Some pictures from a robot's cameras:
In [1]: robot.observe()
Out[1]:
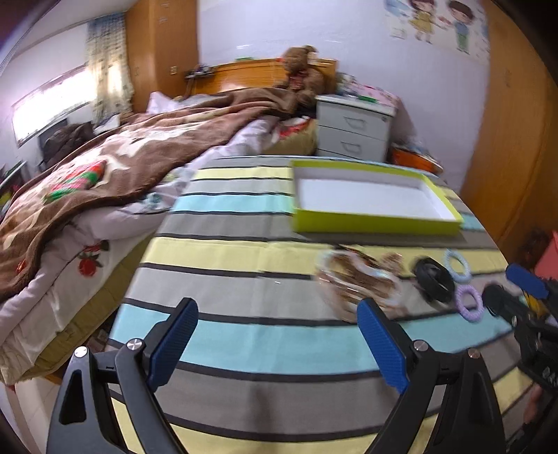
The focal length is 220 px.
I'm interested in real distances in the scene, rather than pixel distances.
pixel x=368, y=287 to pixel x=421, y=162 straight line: 1265 millimetres
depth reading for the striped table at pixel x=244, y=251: 243 millimetres
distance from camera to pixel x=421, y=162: 1017 millimetres
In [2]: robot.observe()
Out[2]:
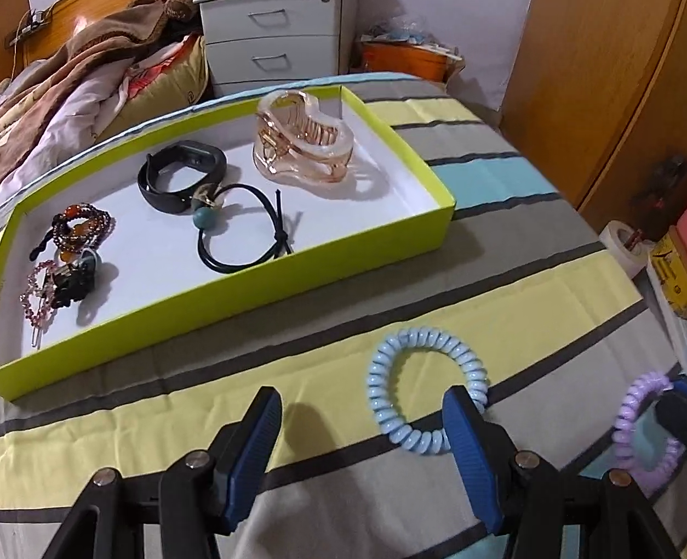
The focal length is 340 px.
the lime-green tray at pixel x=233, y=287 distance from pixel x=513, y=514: 123 millimetres
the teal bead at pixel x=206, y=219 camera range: 173 millimetres
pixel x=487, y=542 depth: 95 millimetres
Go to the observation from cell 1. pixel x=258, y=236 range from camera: 261 millimetres
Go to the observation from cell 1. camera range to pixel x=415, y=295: 194 millimetres
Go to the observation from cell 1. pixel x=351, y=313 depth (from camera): 178 millimetres
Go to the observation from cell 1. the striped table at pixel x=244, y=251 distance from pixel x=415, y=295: 201 millimetres
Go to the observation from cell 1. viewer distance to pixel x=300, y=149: 1015 millimetres
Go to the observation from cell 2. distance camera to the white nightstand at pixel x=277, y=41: 736 millimetres
